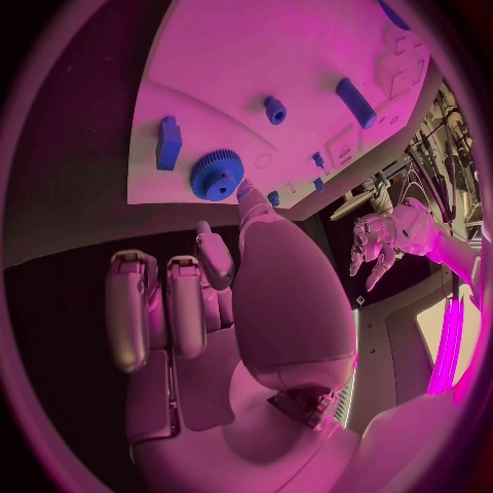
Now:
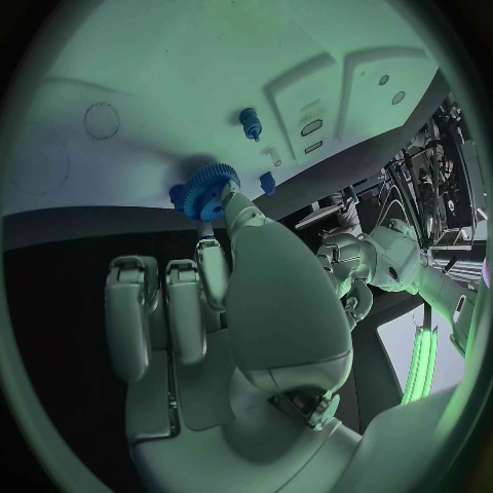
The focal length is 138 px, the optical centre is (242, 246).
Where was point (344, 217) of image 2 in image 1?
[378, 202]
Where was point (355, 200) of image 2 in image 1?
[386, 184]
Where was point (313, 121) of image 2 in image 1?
[345, 150]
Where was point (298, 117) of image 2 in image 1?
[338, 151]
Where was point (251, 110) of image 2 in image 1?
[318, 153]
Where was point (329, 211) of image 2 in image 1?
[362, 198]
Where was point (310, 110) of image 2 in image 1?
[344, 146]
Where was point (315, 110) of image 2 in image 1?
[346, 145]
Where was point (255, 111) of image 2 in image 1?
[319, 152]
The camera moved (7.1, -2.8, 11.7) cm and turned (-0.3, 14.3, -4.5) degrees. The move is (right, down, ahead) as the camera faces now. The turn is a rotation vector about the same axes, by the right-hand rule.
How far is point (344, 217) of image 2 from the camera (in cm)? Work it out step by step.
Same point in image 1: (378, 202)
Lens distortion: too large to triangulate
Depth by eye ≈ 127.3 cm
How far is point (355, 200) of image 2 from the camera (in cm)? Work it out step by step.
Same point in image 1: (386, 184)
Lens distortion: too large to triangulate
Depth by eye ≈ 97.0 cm
